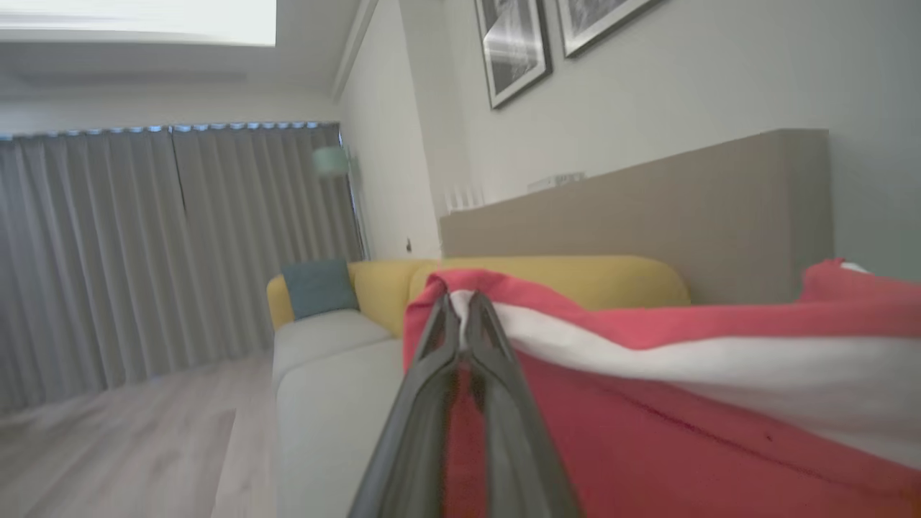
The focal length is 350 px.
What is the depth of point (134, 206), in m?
2.84
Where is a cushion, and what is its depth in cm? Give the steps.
Position in the image: (318, 283)
Edge pixels: (288, 292), (349, 282)
Apparent size = √((349 - 288)² + (292 - 282)²) = 62 px
Physical size ≈ 43.7 cm
Distance from the camera = focal length × physical size / apparent size = 350 × 43.7 / 62 = 246.7 cm
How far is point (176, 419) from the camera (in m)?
1.95
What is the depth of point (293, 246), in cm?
344.3
